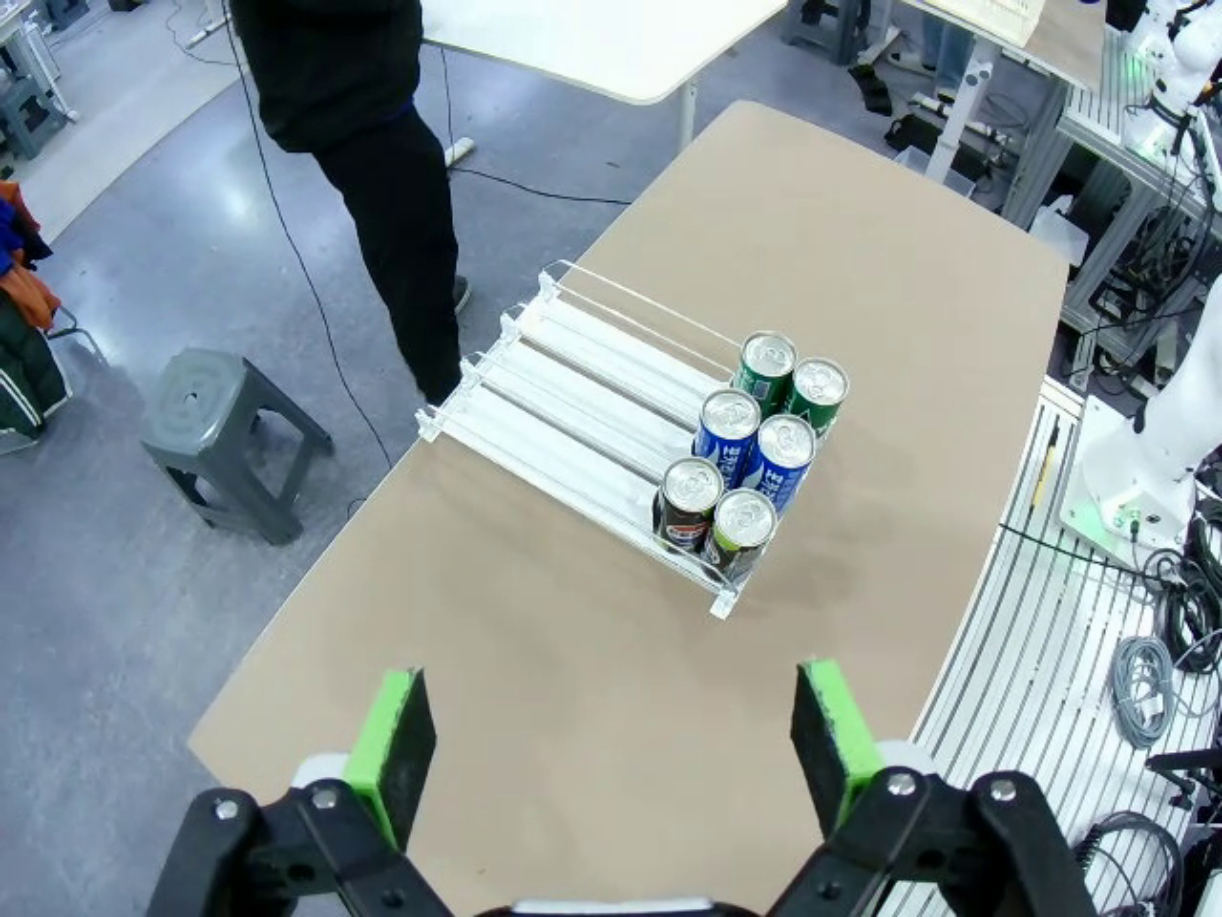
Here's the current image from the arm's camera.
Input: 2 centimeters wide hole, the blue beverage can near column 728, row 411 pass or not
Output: Nope
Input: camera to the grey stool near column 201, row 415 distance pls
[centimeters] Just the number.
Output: 129
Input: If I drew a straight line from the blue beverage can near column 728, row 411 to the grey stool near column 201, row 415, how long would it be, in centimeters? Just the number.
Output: 121
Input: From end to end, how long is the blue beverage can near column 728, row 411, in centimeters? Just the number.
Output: 7
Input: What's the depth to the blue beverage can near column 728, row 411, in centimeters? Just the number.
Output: 58
